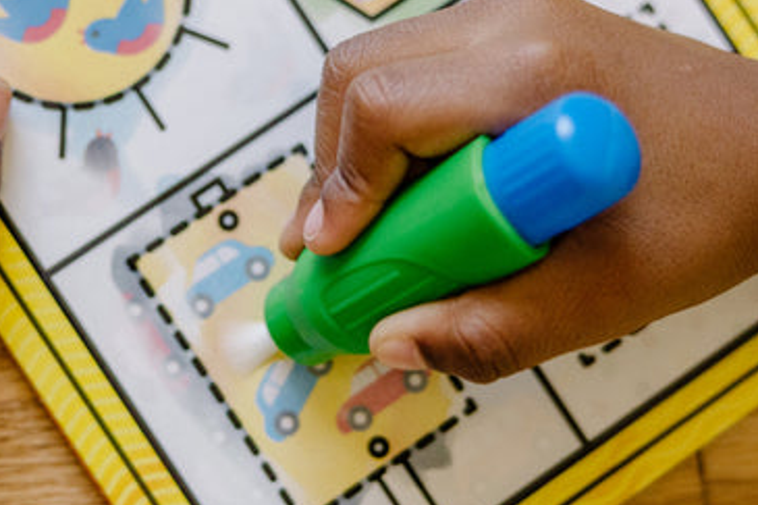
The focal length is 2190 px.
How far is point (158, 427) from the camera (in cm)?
43.7
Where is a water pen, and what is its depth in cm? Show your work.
Location: (449, 231)
Endpoints: (229, 360), (628, 123)
Span in the image = √((628 - 229)² + (360 - 123)²) = 464 px
Actual span ≈ 7.9 cm
Depth = focal length × actual span / span in the image = 2190 × 7.9 / 464 = 37.3 cm
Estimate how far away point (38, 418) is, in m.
0.439
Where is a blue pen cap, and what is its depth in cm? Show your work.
Location: (561, 165)
Endpoints: (497, 206), (630, 123)
Span in the image = √((630 - 497)² + (206 - 123)²) = 157 px
Actual span ≈ 2.5 cm
Depth = focal length × actual span / span in the image = 2190 × 2.5 / 157 = 34.9 cm
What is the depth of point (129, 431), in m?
0.436
